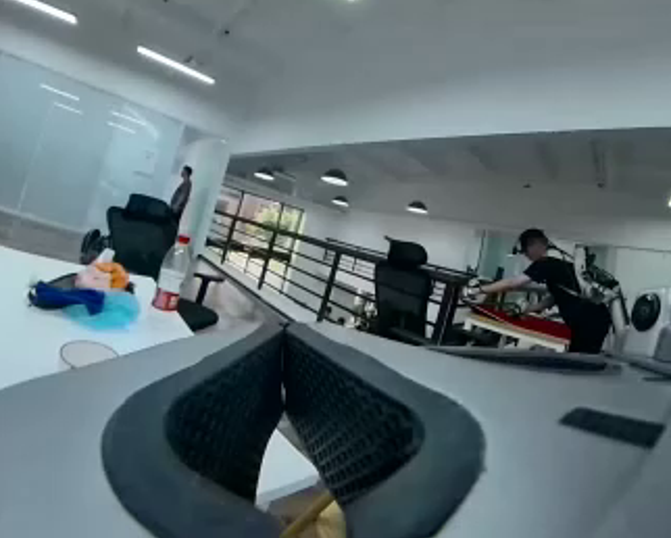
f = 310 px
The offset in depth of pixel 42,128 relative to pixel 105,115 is -0.61 metres.
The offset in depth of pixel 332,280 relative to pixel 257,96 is -1.38 metres.
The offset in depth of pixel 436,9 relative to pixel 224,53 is -1.63 metres.
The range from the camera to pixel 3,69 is 2.42 metres.
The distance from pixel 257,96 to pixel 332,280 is 3.72 metres.
